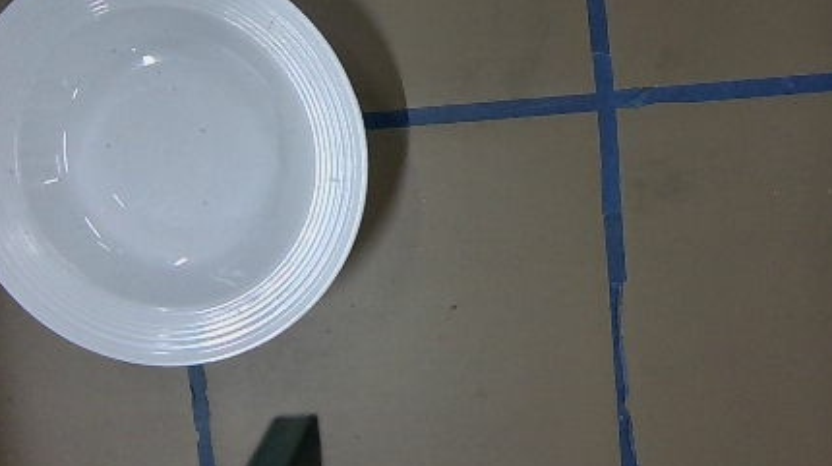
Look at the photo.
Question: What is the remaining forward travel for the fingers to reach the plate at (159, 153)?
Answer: 34.1 centimeters

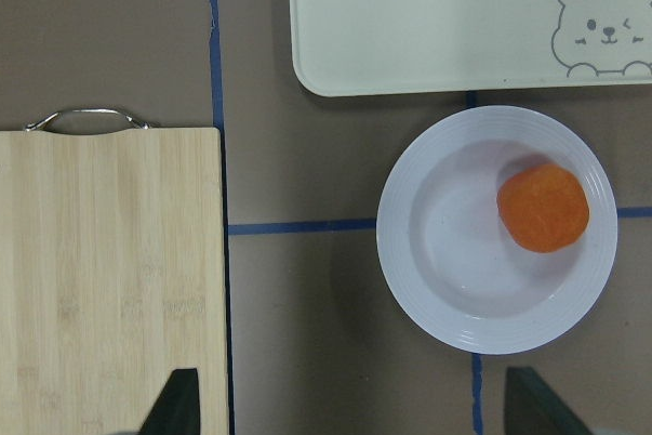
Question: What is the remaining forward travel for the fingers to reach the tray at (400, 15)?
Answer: 33.5 centimeters

